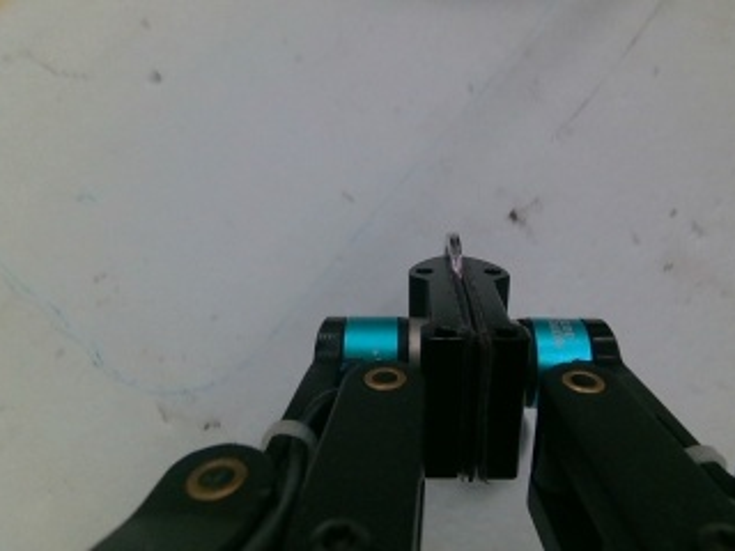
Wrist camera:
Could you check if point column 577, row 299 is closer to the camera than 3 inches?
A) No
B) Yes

A

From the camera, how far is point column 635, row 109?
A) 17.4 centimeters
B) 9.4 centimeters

A

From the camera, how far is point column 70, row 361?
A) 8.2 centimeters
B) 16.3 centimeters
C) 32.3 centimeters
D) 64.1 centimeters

B

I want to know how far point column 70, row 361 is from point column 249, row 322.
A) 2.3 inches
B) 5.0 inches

A

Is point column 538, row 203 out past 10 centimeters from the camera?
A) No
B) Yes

B

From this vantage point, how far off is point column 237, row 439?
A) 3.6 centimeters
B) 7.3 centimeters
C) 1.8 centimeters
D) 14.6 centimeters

D

